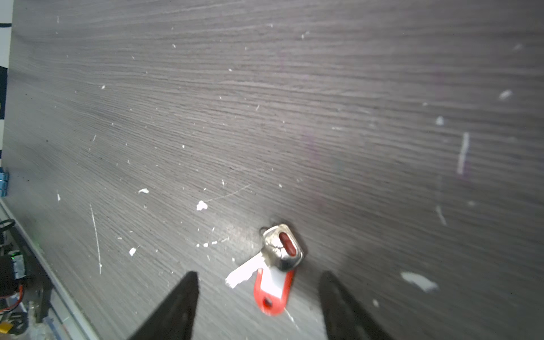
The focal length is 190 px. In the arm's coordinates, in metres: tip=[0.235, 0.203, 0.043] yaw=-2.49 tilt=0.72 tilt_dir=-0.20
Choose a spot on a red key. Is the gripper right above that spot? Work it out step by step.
Red key: pixel (272, 291)
Going straight down, the gripper lands at: (279, 260)
Error right in the image ≈ -0.005 m
Error up in the image ≈ -0.019 m
Image right, in the arm's axes = (cos(yaw), sin(yaw)) = (cos(-2.49), sin(-2.49)) = (-0.795, -0.606)
Image up, in the arm's axes = (-sin(yaw), cos(yaw)) = (0.606, -0.795)
Move = error right × image right + error up × image up = -0.005 × (-0.795, -0.606) + (-0.019) × (0.606, -0.795) = (-0.008, 0.018) m
Target = tip + move = (0.235, 0.203) + (-0.008, 0.018) = (0.227, 0.221) m
Distance to move = √((-0.008)² + 0.018²) = 0.01970 m
Lined up (within 0.02 m)? 0.01970 < 0.02, so yes
